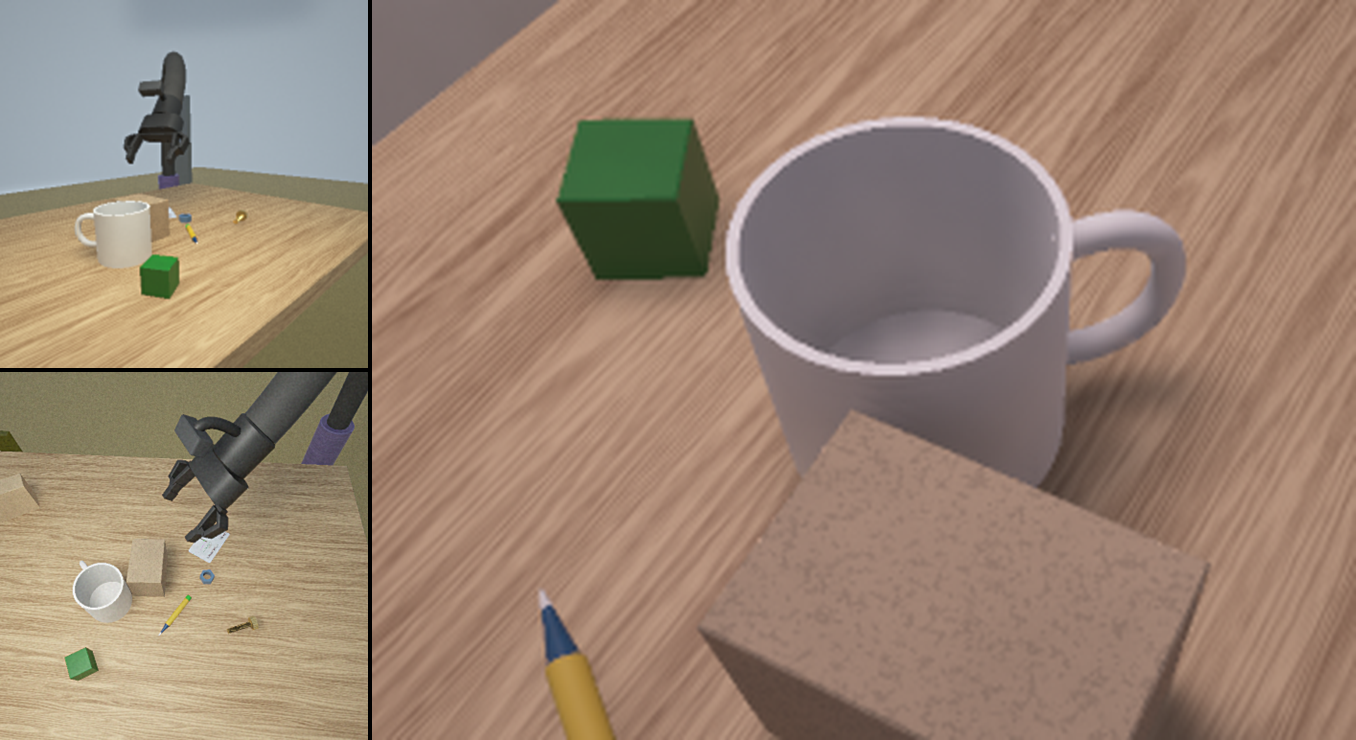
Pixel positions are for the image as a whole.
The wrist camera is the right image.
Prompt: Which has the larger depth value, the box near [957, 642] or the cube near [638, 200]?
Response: the cube

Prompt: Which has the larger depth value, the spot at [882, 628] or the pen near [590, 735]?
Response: the pen near [590, 735]

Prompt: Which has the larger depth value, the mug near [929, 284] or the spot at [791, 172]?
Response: the mug near [929, 284]

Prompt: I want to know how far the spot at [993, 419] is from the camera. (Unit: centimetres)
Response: 26.5 centimetres

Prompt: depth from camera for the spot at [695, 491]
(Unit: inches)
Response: 12.8 inches

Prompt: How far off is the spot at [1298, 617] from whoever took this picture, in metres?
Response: 0.275 metres

